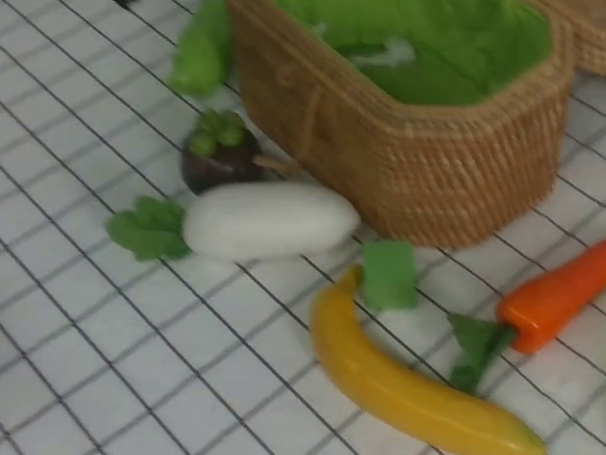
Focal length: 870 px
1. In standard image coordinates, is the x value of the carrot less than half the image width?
no
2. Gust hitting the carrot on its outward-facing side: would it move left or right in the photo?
left
